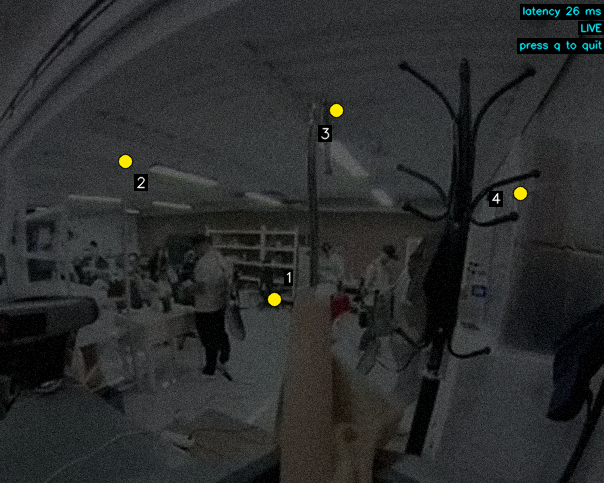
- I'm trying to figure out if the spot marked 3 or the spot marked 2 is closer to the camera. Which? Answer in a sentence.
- Comparing the spot marked 3 with the spot marked 2, the nearer to the camera is the spot marked 3.
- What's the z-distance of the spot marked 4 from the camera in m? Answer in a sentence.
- The spot marked 4 has a depth from the camera of 0.73 metres.
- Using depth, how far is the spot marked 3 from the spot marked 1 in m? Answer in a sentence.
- The vector from the spot marked 3 to the spot marked 1 has a length of 3.88 metres.
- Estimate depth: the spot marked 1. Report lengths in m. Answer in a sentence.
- Measured from the camera, the spot marked 1 is 5.65 metres away.
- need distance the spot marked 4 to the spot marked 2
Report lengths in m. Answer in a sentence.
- Between the spot marked 4 and the spot marked 2, the distance is 5.16 metres.
